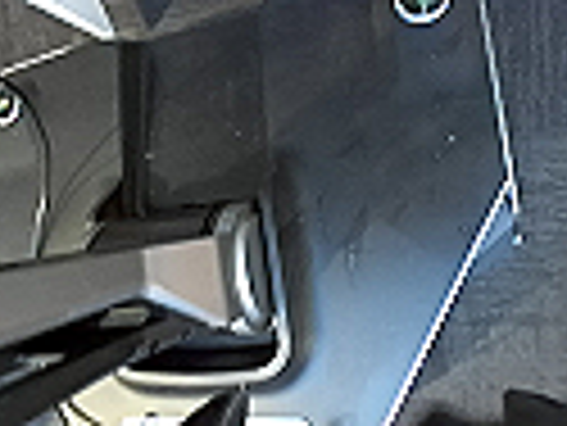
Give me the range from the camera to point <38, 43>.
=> The camera is 884 mm from point <38, 43>.
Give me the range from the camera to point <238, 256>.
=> The camera is 345 mm from point <238, 256>.
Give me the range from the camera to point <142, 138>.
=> The camera is 520 mm from point <142, 138>.
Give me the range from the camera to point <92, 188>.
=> The camera is 505 mm from point <92, 188>.
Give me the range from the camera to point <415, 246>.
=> The camera is 374 mm from point <415, 246>.
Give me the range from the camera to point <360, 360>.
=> The camera is 383 mm from point <360, 360>.
